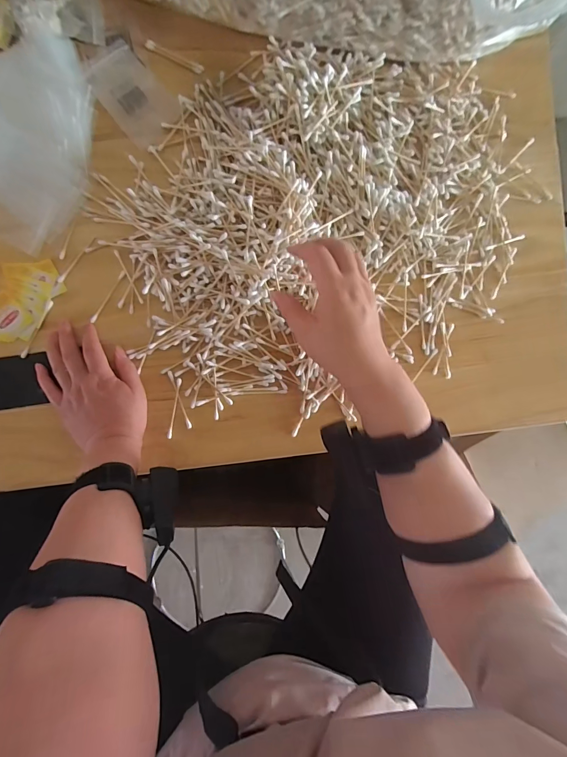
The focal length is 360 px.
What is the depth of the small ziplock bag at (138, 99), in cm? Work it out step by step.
Edge pixels: (91, 58), (160, 139)
Actual size: about 12.8 cm
Size in the image = sqrt((160 - 91)^2 + (139 - 58)^2) = 106 px
Depth = focal length * actual size / size in the image = 360 * 12.8 / 106 = 43.5 cm
